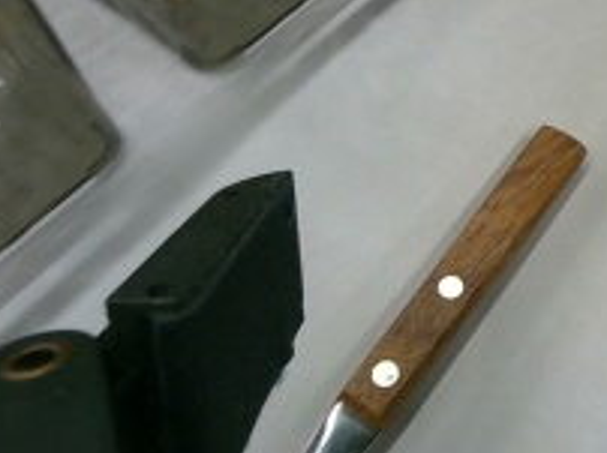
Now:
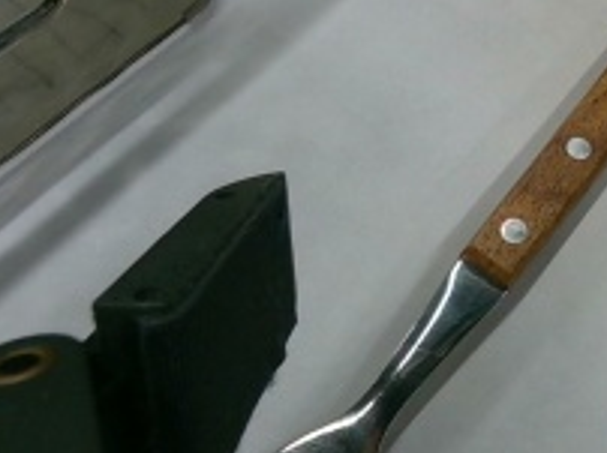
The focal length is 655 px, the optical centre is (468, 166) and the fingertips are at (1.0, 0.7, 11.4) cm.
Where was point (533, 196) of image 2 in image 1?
[406, 338]
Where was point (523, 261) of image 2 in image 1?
[394, 402]
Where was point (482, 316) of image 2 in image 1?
out of view
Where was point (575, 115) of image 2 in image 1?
[450, 253]
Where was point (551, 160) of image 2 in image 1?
[424, 301]
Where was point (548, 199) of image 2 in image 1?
[419, 340]
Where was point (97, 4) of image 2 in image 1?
[5, 167]
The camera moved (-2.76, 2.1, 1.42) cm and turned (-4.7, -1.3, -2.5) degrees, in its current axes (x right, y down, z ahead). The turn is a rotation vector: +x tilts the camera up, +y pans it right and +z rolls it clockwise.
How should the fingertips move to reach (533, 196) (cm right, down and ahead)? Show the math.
Same point in image 1: (406, 338)
Lens distortion: small
Corrected for the turn = (406, 338) rotated by (4.7, 1.3, 2.5) degrees = (416, 279)
Shift in x = 416 − 533 = -117 px
Pixels from centre = 416 − 468 = -52 px
Depth = (focal length × move right − pixels from centre × move ahead) ÷ shift = (655 × (-2.76) − (-52) × 1.42) ÷ (-117) = (-1807.8 − (-73.84)) ÷ (-117) = -1733.96 ÷ (-117) = 14.8 cm
Right of the camera = (x − centre x) × depth ÷ focal length = (533 − 468) × 14.8 ÷ 655 = 1.5 cm
Down from the camera = (y − centre y) × depth ÷ focal length = (196 − 166) × 14.8 ÷ 655 = 0.7 cm
From the fingertips = (right, down, depth) − fingertips = (1.5, 0.7, 14.8) − (1.0, 0.7, 11.4) = (0.5, 0.0, 3.4) cm
If I closed now, would that point be between the fingertips? no
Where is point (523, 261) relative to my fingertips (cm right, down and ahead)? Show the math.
Same point in image 1: (394, 402)
Lens distortion: small
Corrected for the turn = (394, 402) rotated by (4.7, 1.3, 2.5) degrees = (402, 339)
Shift in x = 402 − 523 = -121 px
Pixels from centre = 402 − 468 = -66 px
Depth = (focal length × move right − pixels from centre × move ahead) ÷ shift = (655 × (-2.76) − (-66) × 1.42) ÷ (-121) = (-1807.8 − (-93.72)) ÷ (-121) = -1714.08 ÷ (-121) = 14.2 cm
Right of the camera = (x − centre x) × depth ÷ focal length = (523 − 468) × 14.2 ÷ 655 = 1.2 cm
Down from the camera = (y − centre y) × depth ÷ focal length = (261 − 166) × 14.2 ÷ 655 = 2.1 cm
From the fingertips = (right, down, depth) − fingertips = (1.2, 2.1, 14.2) − (1.0, 0.7, 11.4) = (0.2, 1.4, 2.8) cm
If I closed now, would that point be between the fingertips? no
